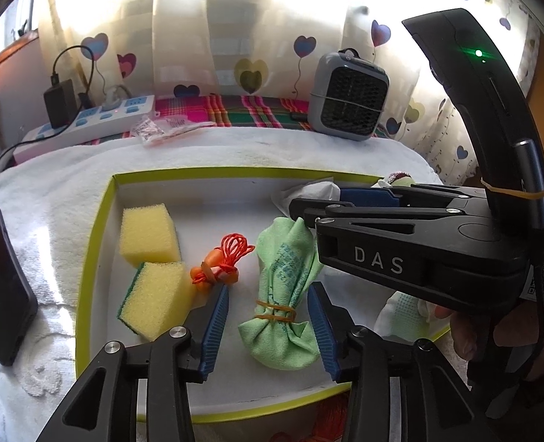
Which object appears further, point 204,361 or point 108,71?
point 108,71

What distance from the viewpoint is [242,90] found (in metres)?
0.37

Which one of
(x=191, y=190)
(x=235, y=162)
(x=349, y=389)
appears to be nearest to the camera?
(x=349, y=389)

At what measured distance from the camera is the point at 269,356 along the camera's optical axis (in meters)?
0.10

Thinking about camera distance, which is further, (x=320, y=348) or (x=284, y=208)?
(x=284, y=208)

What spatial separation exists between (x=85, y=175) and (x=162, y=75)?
229 millimetres

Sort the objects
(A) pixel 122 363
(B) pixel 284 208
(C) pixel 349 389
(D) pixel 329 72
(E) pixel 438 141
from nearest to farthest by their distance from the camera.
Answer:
(A) pixel 122 363, (C) pixel 349 389, (B) pixel 284 208, (D) pixel 329 72, (E) pixel 438 141

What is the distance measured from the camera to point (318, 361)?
114 mm

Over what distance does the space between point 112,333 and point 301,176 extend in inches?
6.82

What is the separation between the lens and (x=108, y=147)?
203 mm

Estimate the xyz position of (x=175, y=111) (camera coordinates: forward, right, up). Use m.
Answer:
(0.303, -0.148, 0.172)

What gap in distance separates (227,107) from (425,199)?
12.76 inches

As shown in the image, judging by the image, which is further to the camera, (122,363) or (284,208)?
(284,208)

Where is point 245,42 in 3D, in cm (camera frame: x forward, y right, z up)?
(29.4, -4.2, 30.2)

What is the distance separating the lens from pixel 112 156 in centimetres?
18.9

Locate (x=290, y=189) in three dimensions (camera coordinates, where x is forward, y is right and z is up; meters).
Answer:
(0.181, 0.015, 0.025)

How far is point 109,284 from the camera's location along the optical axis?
11.3 centimetres

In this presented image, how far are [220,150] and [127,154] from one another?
0.10m

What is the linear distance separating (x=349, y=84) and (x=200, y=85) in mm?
244

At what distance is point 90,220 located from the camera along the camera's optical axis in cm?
13.9

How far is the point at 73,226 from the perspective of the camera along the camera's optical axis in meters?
0.13

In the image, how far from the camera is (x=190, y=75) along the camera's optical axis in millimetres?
304

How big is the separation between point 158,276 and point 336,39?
0.44m
